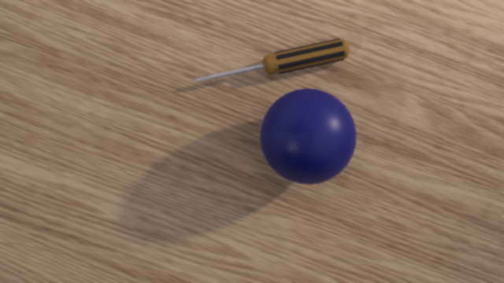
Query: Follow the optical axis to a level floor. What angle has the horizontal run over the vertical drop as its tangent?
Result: 3°
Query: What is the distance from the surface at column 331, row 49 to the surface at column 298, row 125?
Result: 0.08 m
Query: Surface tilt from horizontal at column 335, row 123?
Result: 30°
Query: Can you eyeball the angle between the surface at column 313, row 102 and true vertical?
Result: 52°
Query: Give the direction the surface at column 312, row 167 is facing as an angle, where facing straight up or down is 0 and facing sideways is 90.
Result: 40°
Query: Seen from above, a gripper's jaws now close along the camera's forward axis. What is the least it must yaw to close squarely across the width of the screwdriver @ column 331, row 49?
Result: 12°
